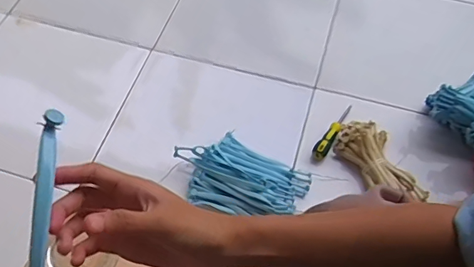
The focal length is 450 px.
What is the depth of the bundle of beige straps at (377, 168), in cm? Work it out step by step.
Opposite edges: (349, 122), (423, 201)
True span ≈ 21.8 cm
Span in pixels = √((423 - 349)² + (201 - 122)²) = 108 px
Distance = focal length × true span / span in pixels = 450 × 21.8 / 108 = 90.8 cm
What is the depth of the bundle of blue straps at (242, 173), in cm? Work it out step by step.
Opposite edges: (175, 147), (295, 210)
True span ≈ 27.4 cm
Span in pixels = √((295 - 175)² + (210 - 147)²) = 136 px
Distance = focal length × true span / span in pixels = 450 × 27.4 / 136 = 90.7 cm
